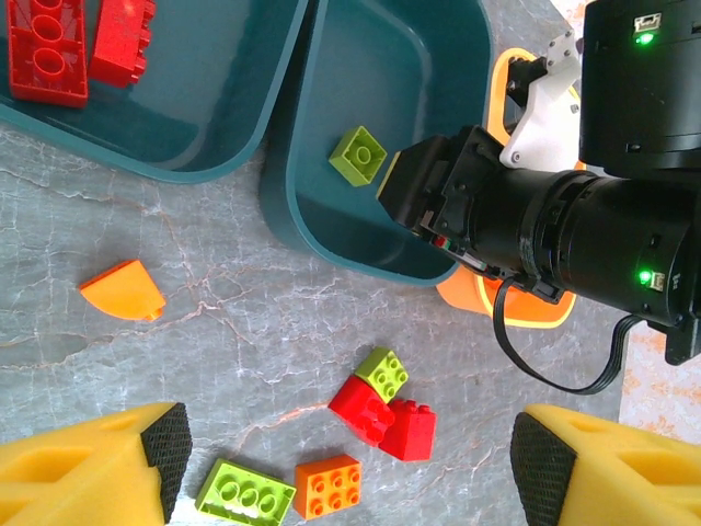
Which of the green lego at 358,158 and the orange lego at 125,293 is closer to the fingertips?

the orange lego

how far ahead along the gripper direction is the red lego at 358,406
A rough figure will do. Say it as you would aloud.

eighteen centimetres

